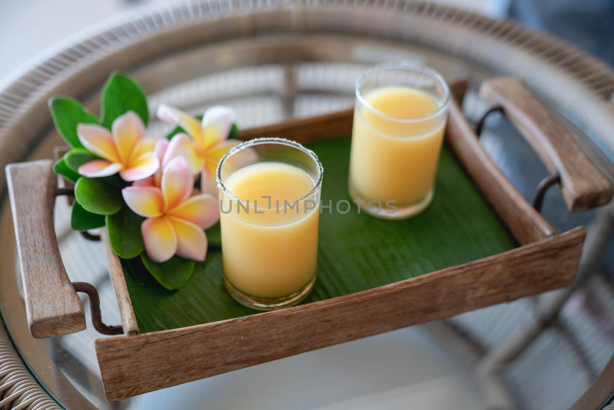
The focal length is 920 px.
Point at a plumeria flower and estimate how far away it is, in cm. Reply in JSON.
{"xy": [173, 214], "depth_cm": 61.3}
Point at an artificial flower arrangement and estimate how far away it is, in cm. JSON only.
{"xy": [145, 177], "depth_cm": 60.2}
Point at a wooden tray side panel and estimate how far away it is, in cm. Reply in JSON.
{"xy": [331, 319], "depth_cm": 57.2}
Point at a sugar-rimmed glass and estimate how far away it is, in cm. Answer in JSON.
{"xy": [269, 222], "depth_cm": 55.7}
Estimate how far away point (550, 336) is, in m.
0.616
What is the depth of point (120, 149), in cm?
62.6
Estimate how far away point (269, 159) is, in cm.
60.0
